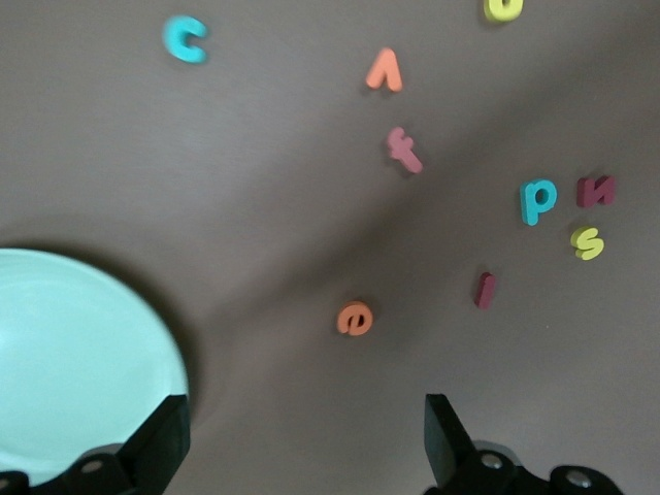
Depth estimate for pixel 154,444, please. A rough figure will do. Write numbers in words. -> twelve centimetres
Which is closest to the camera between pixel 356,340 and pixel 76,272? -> pixel 76,272
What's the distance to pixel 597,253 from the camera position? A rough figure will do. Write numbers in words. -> thirty-one centimetres
